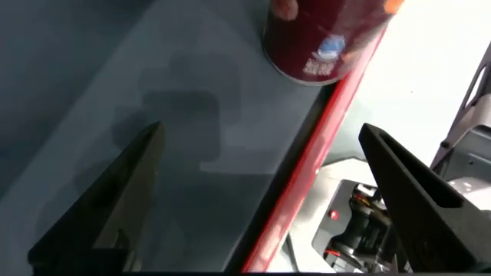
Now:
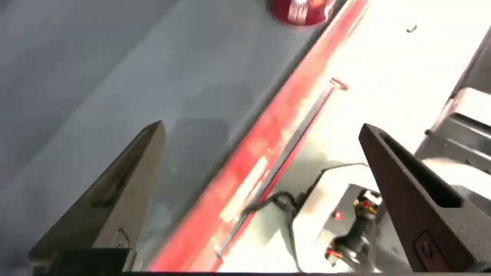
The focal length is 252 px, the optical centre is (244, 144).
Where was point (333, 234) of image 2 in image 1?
[330, 234]
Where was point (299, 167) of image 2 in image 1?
hidden
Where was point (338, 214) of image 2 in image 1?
[334, 213]
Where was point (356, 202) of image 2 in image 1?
[350, 196]
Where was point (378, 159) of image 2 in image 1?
on the gripper
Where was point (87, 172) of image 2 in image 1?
out of view
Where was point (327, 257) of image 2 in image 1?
[325, 257]
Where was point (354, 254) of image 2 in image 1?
[351, 250]
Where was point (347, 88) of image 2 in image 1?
hidden
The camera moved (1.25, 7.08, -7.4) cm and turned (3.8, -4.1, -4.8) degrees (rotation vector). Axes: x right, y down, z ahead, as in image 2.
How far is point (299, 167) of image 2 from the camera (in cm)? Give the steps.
Same point in image 1: hidden, so can't triangulate
Depth: about 115.6 cm
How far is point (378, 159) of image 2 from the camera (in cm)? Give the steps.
Same point in image 1: it moves with the camera, so can't triangulate
Depth: about 11.0 cm
